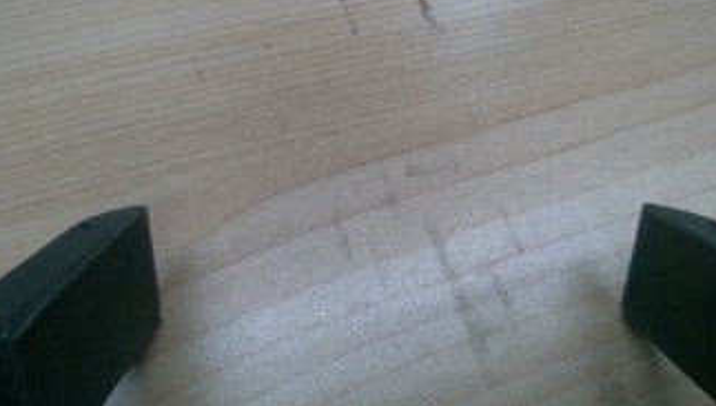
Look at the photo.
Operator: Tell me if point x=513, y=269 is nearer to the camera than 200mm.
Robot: Yep.
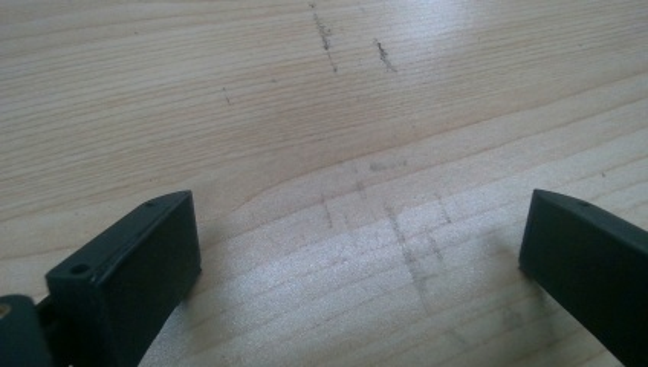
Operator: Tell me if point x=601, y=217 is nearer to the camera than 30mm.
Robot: Nope.
